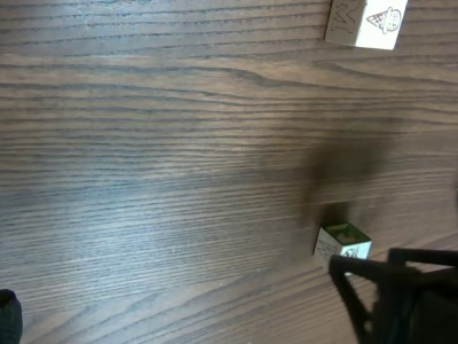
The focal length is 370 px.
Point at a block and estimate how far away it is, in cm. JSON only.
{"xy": [366, 7], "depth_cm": 19.9}
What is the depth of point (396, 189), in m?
0.319
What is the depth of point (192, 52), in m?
0.205
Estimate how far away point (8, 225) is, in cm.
20.8
